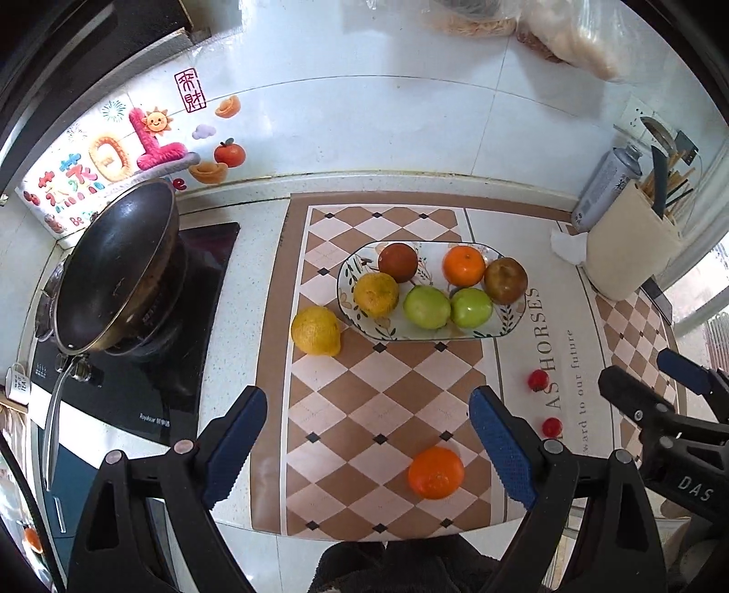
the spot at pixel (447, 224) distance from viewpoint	47.0 centimeters
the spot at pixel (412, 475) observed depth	27.2 centimeters
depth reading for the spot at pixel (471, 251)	37.6 centimeters
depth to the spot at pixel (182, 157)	38.9 centimeters
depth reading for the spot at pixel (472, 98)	32.1 centimeters
